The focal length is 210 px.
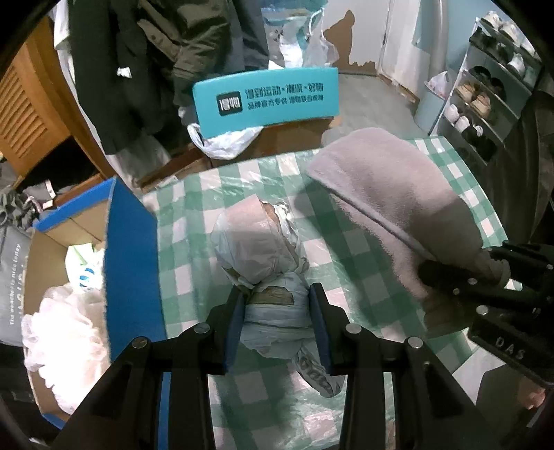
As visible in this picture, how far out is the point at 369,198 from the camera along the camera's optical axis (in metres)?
0.154

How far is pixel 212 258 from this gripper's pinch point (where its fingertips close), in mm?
138

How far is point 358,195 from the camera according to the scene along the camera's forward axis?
160mm

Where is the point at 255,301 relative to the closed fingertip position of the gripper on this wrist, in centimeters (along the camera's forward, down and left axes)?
(-2.3, 0.1, 1.0)

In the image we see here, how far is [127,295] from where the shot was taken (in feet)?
0.535

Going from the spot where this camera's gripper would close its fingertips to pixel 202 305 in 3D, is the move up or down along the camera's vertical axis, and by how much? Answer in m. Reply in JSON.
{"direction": "down", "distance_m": 0.045}

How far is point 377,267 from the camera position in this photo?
0.846ft

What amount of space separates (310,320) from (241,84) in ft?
1.479

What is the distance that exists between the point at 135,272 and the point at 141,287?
0.018 metres

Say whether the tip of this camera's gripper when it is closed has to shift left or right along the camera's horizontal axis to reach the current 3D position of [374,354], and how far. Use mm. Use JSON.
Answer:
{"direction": "right", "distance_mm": 35}

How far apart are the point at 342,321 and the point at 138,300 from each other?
0.663 ft

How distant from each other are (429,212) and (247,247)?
0.398 feet

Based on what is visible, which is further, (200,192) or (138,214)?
(200,192)

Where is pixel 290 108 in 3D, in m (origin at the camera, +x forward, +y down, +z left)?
(0.430, -0.290, -0.034)

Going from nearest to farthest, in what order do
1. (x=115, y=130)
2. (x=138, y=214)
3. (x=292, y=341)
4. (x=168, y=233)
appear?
1. (x=292, y=341)
2. (x=138, y=214)
3. (x=168, y=233)
4. (x=115, y=130)

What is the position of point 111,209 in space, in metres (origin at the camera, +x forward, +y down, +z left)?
(0.168, -0.024, 0.167)

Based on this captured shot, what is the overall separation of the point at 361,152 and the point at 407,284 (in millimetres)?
113

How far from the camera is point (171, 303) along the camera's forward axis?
23.2 cm

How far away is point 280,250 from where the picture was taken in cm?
11.0

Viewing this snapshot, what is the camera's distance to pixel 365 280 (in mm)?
250

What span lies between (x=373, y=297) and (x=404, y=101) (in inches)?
62.23

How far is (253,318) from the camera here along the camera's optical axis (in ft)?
0.342

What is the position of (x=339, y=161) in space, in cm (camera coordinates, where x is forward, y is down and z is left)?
(17.2, -6.2, -5.5)

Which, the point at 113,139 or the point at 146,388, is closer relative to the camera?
the point at 146,388

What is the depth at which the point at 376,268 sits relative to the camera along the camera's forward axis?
257mm

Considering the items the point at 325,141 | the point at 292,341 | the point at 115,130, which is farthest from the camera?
the point at 325,141

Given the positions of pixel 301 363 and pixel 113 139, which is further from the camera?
pixel 113 139
